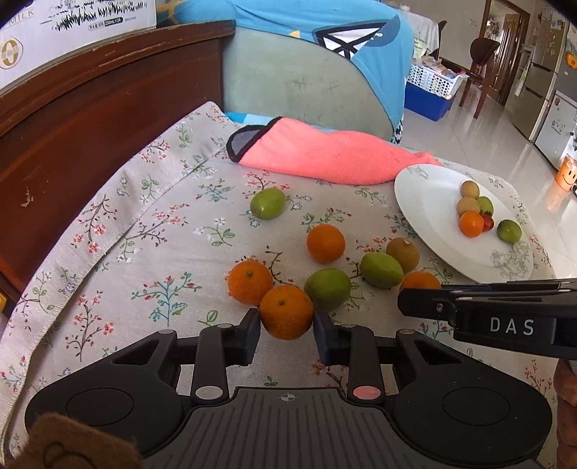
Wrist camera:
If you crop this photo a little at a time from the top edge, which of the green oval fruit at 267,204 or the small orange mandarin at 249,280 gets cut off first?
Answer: The green oval fruit
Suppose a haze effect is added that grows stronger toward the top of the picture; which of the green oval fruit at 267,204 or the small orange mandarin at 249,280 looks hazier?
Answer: The green oval fruit
